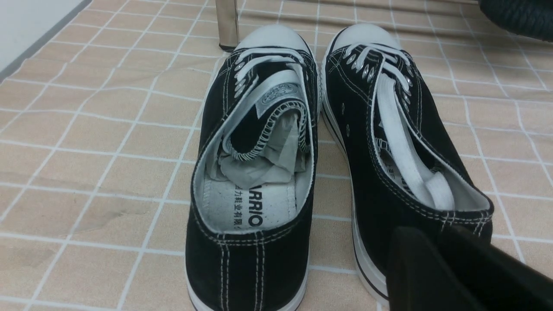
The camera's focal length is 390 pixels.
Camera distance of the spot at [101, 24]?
around 44.8 cm
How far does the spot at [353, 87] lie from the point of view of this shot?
around 27.0 cm
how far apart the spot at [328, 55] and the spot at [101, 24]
around 27.3 cm
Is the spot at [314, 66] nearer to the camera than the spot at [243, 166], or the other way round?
the spot at [243, 166]
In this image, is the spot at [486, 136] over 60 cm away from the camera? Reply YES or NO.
NO
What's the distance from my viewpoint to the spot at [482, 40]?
around 46.1 cm
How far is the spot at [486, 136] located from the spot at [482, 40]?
around 18.4 cm
